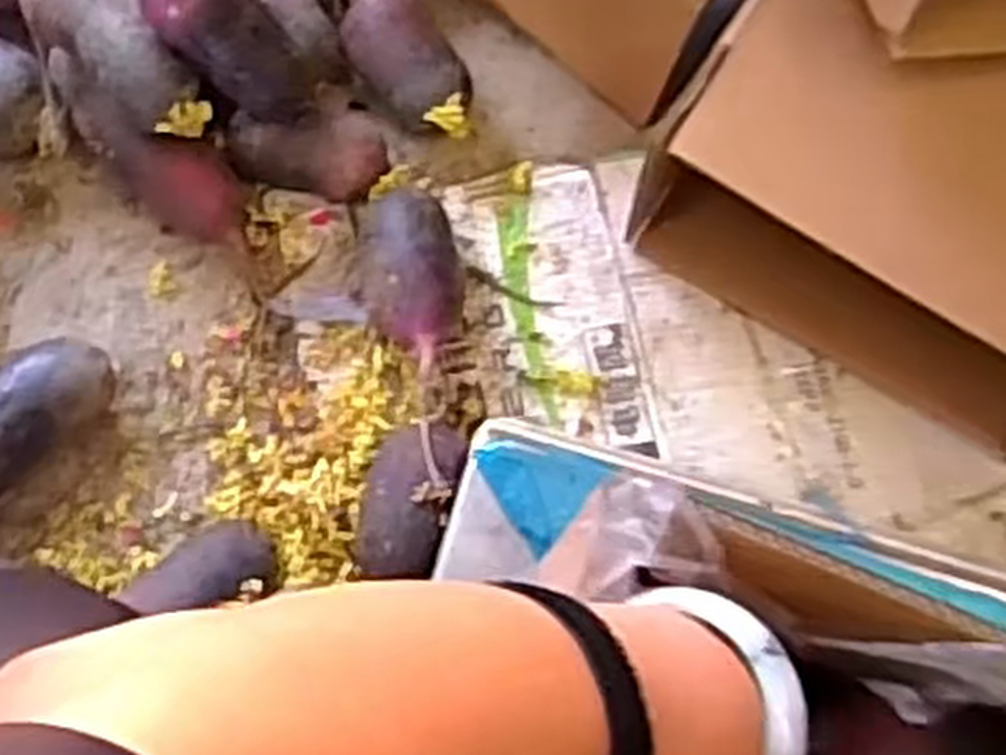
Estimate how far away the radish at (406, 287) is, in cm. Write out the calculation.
Opposite edges: (417, 186), (417, 364)
Physical size: about 10.7 cm
Size in the image = 364 - 186 = 178 px
Focal length: about 1250 px
Depth = focal length * physical size / size in the image = 1250 * 10.7 / 178 = 75.1 cm
